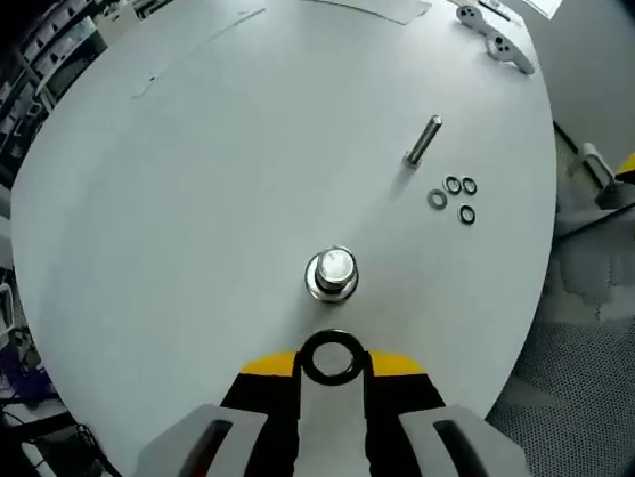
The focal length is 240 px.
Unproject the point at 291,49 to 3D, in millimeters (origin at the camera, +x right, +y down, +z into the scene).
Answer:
(-38, -253, 250)

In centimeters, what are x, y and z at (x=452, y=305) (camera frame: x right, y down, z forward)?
(11.0, 5.4, 17.1)

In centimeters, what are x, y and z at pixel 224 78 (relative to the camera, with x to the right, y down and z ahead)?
(-11.9, -20.0, 23.7)

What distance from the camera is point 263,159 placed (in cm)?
20.4

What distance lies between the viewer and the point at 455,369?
0.515ft

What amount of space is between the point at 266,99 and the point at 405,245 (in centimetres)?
20.2

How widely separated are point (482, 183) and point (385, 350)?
0.612 ft

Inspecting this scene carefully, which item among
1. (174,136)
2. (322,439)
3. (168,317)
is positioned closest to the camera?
(322,439)

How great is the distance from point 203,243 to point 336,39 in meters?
0.320

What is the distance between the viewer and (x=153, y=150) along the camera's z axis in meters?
0.213

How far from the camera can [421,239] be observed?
0.606ft

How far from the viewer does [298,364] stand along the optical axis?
0.098 m

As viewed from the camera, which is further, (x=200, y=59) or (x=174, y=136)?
(x=200, y=59)

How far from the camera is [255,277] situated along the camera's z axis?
17.9 centimetres

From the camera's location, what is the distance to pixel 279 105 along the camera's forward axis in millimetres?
220

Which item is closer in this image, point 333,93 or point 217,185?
point 217,185

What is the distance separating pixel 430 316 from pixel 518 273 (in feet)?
0.367

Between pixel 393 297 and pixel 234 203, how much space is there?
0.149 metres

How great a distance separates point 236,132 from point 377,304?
202mm

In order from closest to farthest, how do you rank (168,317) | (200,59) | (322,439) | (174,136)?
(322,439)
(168,317)
(174,136)
(200,59)

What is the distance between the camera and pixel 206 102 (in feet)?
0.744

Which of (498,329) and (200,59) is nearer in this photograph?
(498,329)

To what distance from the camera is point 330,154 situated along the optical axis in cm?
20.4
